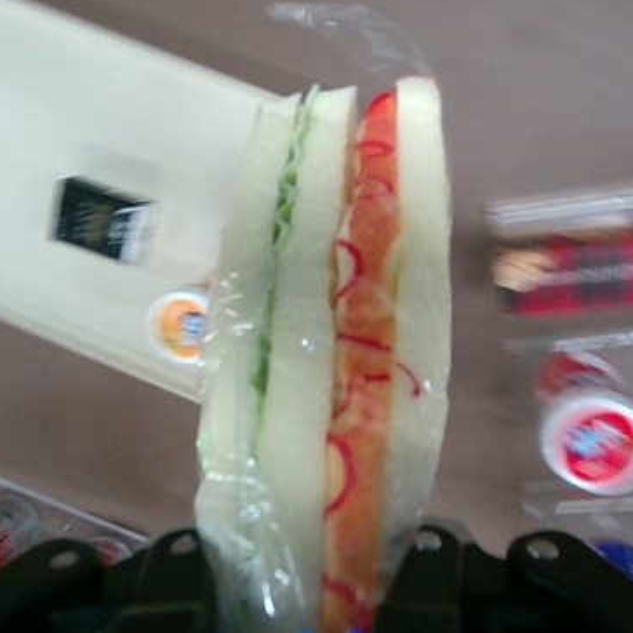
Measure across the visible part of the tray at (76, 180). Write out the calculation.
Actual size ~ 27.4 cm
Opposite edges: (20, 329), (131, 40)
Size in pixels = sqrt((131 - 20)**2 + (329 - 40)**2) = 310 px
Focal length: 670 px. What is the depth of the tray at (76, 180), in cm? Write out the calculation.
Depth = focal length * actual size / size in pixels = 670 * 27.4 / 310 = 59.2 cm
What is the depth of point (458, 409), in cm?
54.6
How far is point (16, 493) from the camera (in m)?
0.630
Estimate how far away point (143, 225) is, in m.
0.545
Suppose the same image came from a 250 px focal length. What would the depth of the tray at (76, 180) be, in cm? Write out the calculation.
Depth = focal length * actual size / size in pixels = 250 * 27.4 / 310 = 22.1 cm
